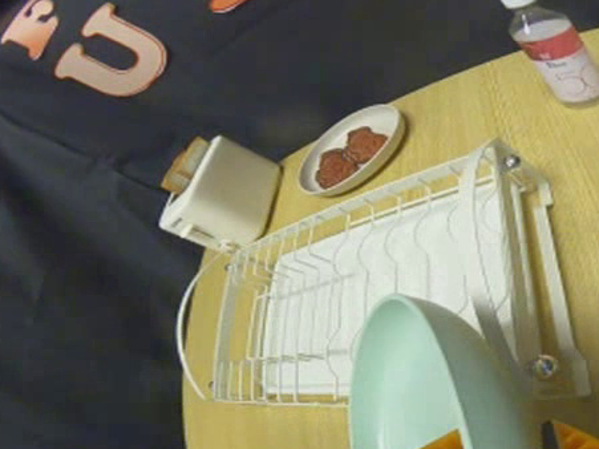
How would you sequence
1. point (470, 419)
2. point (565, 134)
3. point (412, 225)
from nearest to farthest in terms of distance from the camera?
1. point (470, 419)
2. point (565, 134)
3. point (412, 225)

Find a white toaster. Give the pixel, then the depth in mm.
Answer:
(221,193), 688 mm

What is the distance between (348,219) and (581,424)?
383 millimetres

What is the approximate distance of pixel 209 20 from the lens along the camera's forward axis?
2.127 feet

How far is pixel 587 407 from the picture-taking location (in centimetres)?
24.0

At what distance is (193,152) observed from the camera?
718 mm

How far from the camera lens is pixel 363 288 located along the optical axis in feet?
1.55

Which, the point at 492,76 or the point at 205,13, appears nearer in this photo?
the point at 492,76

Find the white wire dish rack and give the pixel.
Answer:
(384, 278)

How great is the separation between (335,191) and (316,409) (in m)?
0.32

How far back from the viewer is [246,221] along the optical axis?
70.1cm

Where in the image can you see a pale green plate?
(424, 397)

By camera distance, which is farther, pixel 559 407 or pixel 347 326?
pixel 347 326

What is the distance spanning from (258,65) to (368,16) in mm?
210

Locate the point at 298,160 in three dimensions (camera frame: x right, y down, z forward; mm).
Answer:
(-8, -127, 767)

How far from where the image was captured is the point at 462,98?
0.52 meters

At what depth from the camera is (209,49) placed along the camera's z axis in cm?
70.3

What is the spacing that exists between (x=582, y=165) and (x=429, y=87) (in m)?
0.31

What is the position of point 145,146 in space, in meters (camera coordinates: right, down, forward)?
(-0.373, -0.204, 0.952)

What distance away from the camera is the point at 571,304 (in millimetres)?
289
